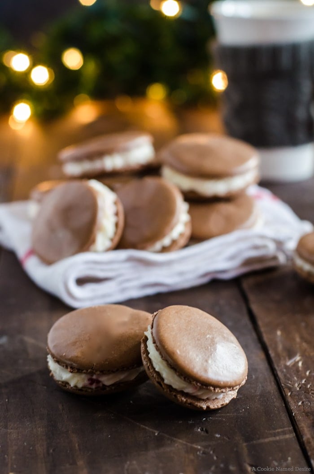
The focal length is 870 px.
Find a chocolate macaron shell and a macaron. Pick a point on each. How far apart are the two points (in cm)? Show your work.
Chocolate macaron shell: pixel (98, 338), depth ≈ 37.4 cm
Macaron: pixel (193, 358), depth ≈ 35.3 cm
Gap in the image plane ≈ 4.0 cm
Depth gap = 37.4 − 35.3 = 2.1 cm
Total distance = √(gap in the image plane² + depth gap²) = √(4.0² + 2.1²) = 4.5 cm
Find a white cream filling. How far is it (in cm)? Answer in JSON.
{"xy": [209, 184], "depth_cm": 47.7}
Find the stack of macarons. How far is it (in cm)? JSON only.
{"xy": [144, 197], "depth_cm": 46.6}
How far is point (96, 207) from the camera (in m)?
0.45
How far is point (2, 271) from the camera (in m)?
0.48
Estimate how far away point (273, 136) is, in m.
0.58
